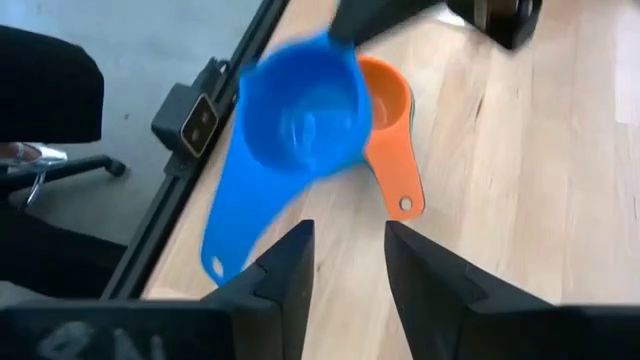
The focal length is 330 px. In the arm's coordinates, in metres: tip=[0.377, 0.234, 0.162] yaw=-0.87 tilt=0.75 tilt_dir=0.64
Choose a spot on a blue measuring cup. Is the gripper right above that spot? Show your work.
Blue measuring cup: at (303, 109)
Where the gripper would land: (321, 280)
Error right in the image: about -0.017 m
Error up in the image: about 0.064 m
Image right, in the arm's axes = (cos(yaw), sin(yaw)) = (cos(-0.87), sin(-0.87)) = (0.645, -0.764)
Image up, in the arm's axes = (-sin(yaw), cos(yaw)) = (0.764, 0.645)
Move = error right * image right + error up * image up = -0.017 * (0.645, -0.764) + 0.064 * (0.764, 0.645) = (0.038, 0.054) m
Target = tip + move = (0.377, 0.234) + (0.038, 0.054) = (0.415, 0.288) m
Distance to move = sqrt(0.038^2 + 0.054^2) = 0.066 m
Lined up (within 0.02 m)? 0.066 >= 0.02, so no
